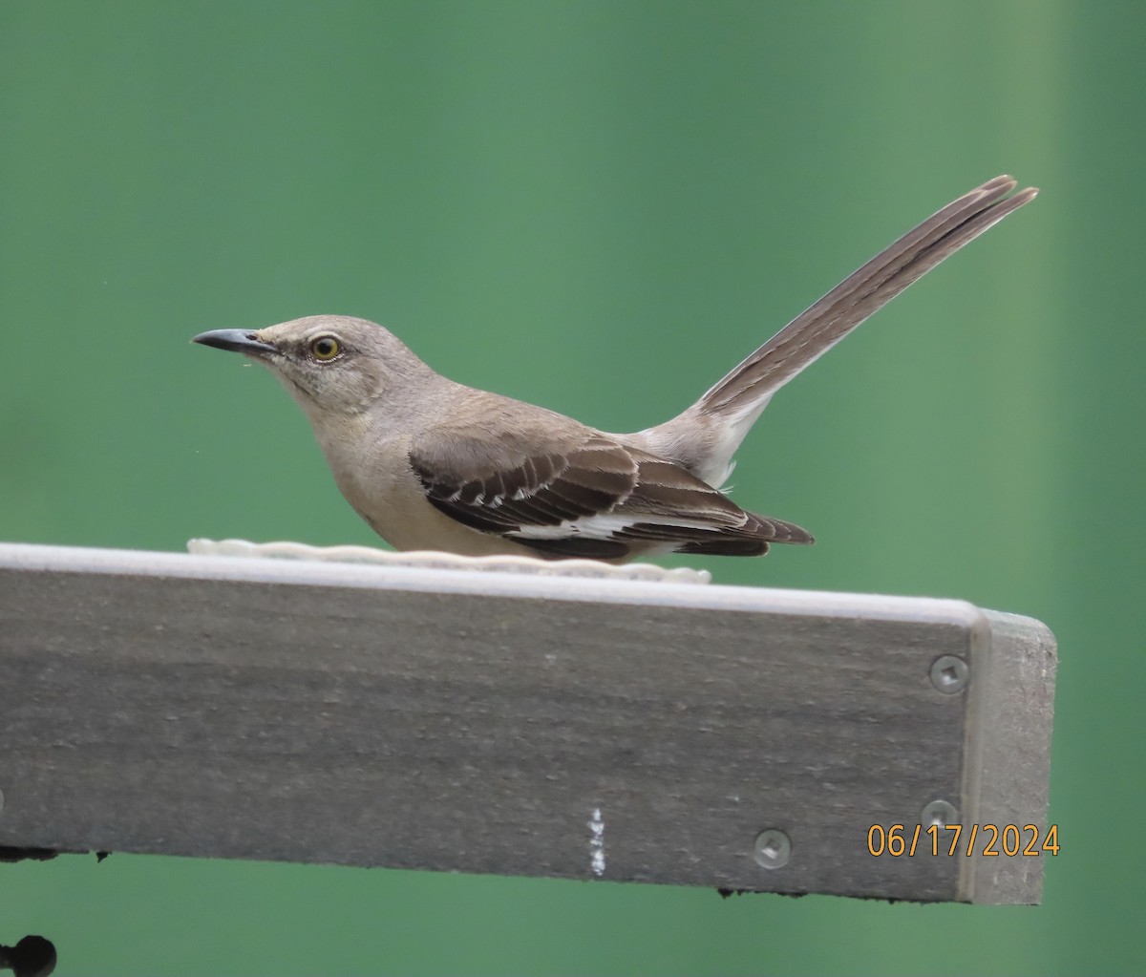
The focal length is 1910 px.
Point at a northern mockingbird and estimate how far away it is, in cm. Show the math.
Pixel: (555, 457)
Opposite edges: (331, 469), (1030, 194)
Size in the image = √((1030 − 331)² + (469 − 194)²) = 751 px
Real size ≈ 19.8 cm
Depth = focal length × real size ÷ size in the image = 1910 × 19.8 ÷ 751 = 50.4 cm
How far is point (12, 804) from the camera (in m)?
0.321
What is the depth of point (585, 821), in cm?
32.0
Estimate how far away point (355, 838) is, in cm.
32.0
